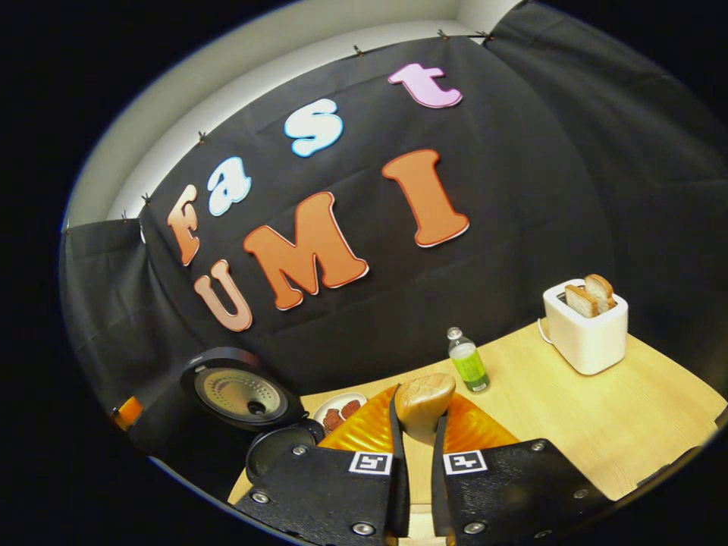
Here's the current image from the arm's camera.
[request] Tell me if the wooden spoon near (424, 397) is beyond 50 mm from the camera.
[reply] yes
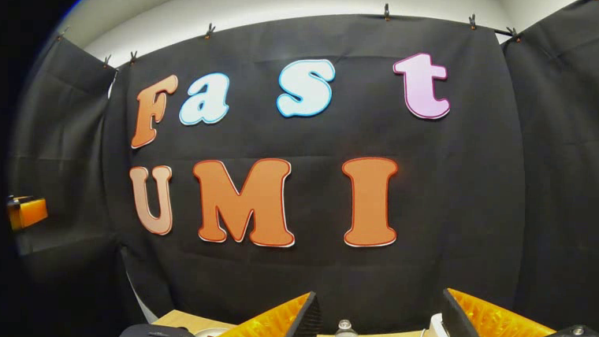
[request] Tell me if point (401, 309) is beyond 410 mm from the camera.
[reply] yes
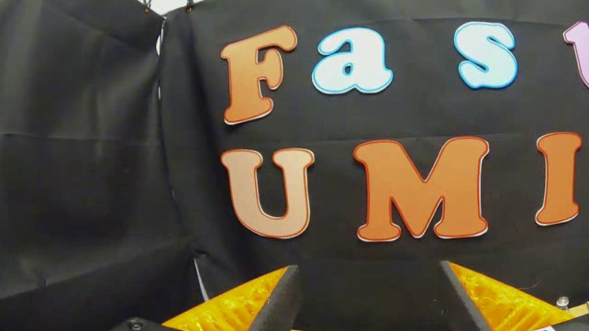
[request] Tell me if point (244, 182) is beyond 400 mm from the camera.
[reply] yes
